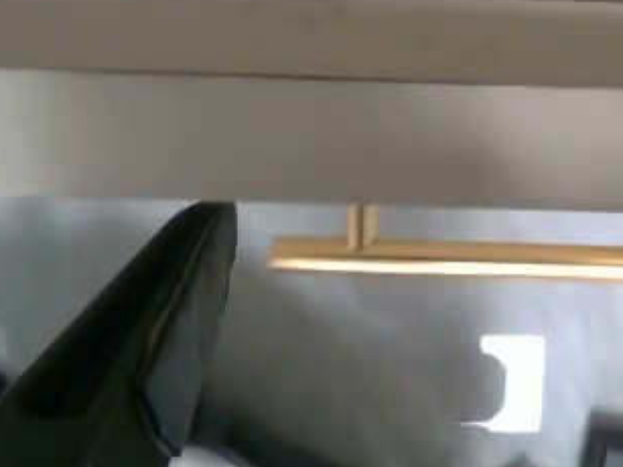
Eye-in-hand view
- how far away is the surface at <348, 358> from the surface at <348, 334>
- 2.7 centimetres
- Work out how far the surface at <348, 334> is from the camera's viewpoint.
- 69.5 centimetres
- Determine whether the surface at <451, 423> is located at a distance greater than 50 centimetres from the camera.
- yes
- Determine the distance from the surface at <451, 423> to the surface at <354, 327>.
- 14.9 centimetres
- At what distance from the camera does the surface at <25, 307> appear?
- 77.9 centimetres
